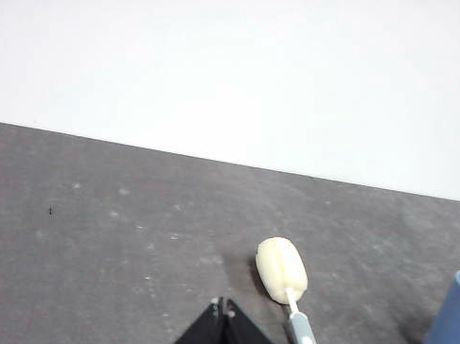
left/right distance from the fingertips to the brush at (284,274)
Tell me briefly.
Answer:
Just about 6.9 centimeters right.
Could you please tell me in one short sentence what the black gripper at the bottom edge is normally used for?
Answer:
It is normally used for grasping and picking things up.
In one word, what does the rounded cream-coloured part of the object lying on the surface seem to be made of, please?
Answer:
Foam
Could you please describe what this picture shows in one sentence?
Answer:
A cream-coloured, rounded sponge-like head on a thin pale handle lies on a dark grey surface in front of a white background, with part of a blue object at the right edge and dark gripper tips at the bottom.
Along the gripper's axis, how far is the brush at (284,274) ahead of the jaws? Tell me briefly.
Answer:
Roughly 31.6 centimeters.
